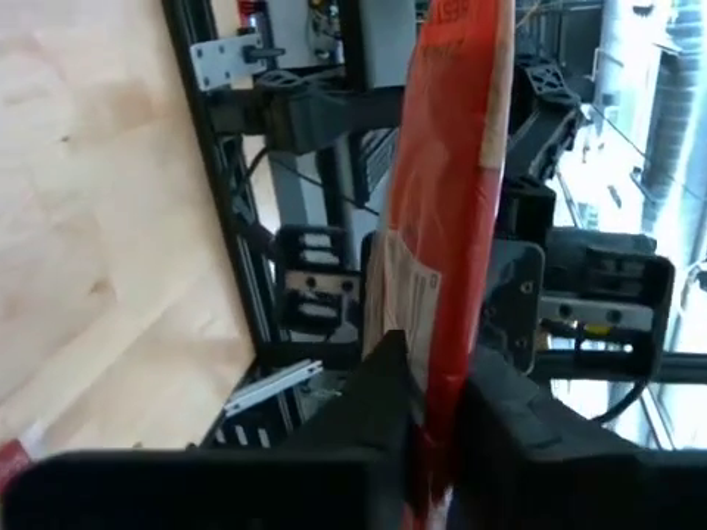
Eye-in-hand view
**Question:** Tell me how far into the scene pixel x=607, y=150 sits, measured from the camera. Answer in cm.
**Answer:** 431.9

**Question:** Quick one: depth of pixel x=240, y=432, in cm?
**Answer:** 82.3

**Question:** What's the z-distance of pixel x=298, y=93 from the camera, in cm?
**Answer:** 54.5

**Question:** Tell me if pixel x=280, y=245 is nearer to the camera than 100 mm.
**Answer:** nope

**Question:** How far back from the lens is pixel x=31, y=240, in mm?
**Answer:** 380

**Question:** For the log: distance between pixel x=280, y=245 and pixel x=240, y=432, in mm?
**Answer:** 660

